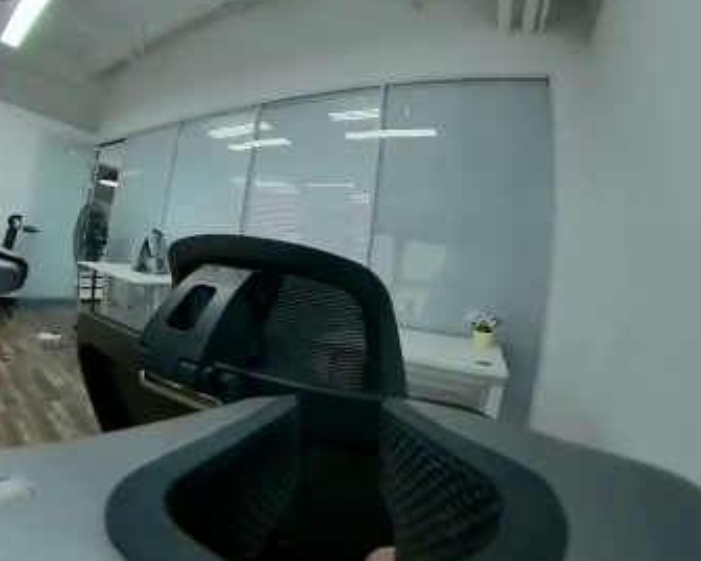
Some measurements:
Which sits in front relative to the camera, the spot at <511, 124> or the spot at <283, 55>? The spot at <511, 124>.
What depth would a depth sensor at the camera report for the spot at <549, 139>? 187 cm.
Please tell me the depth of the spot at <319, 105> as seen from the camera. 250 cm.
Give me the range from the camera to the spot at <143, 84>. 347 cm.
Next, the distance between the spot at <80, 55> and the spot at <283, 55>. 340 cm.
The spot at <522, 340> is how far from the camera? 201 cm.
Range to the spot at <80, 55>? 300 cm.
